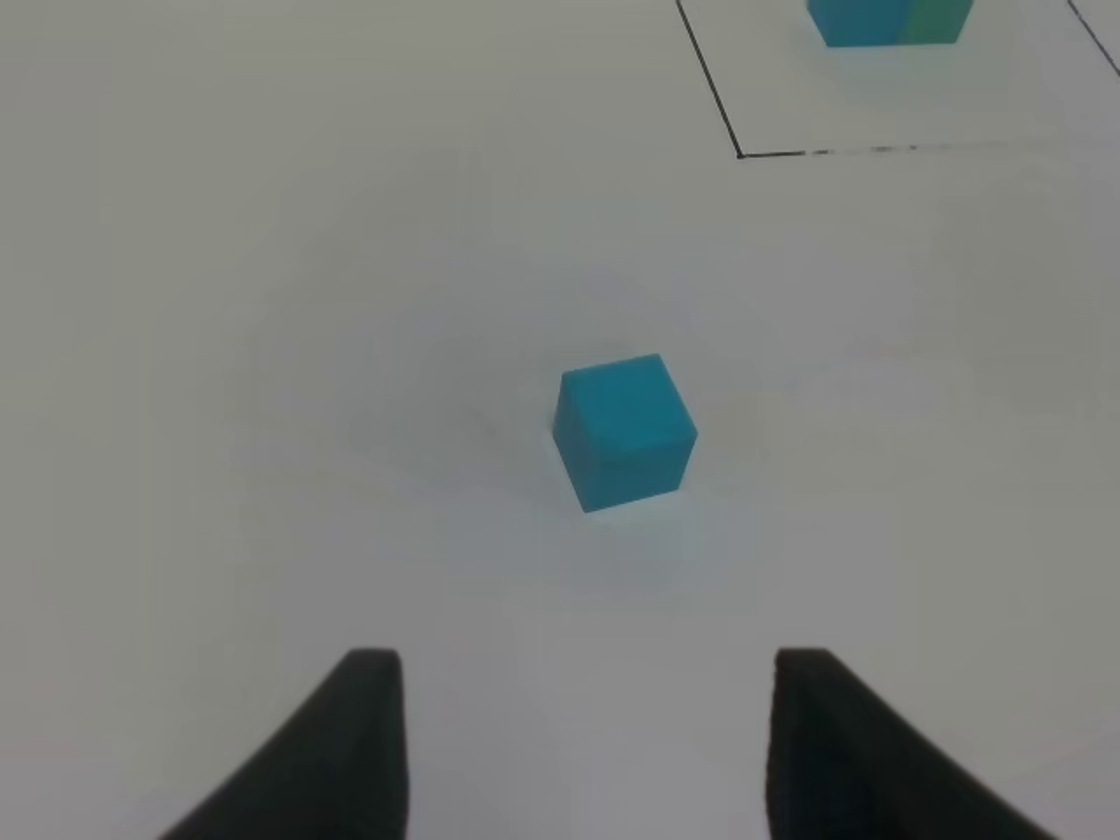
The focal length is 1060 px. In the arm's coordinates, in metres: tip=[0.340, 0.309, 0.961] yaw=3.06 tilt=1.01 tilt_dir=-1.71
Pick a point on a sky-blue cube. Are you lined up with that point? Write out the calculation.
Sky-blue cube: pixel (622, 431)
Where the gripper would land if lowered straight down: below the image
Offset right in the image ≈ 0.033 m
Offset up in the image ≈ 0.168 m
Image right, in the arm's axes = (cos(yaw), sin(yaw)) = (cos(3.06), sin(3.06)) = (-0.997, 0.082)
Image up, in the arm's axes = (-sin(yaw), cos(yaw)) = (-0.082, -0.997)
Move = offset right × image right + offset up × image up = 0.033 × (-0.997, 0.082) + 0.168 × (-0.082, -0.997) = (-0.047, -0.165) m
Goal = tip + move = (0.340, 0.309) + (-0.047, -0.165) = (0.293, 0.144) m
Distance to move = √((-0.047)² + (-0.165)²) = 0.172 m
Lined up (within 0.02 m)? 0.172 ≥ 0.02, so no
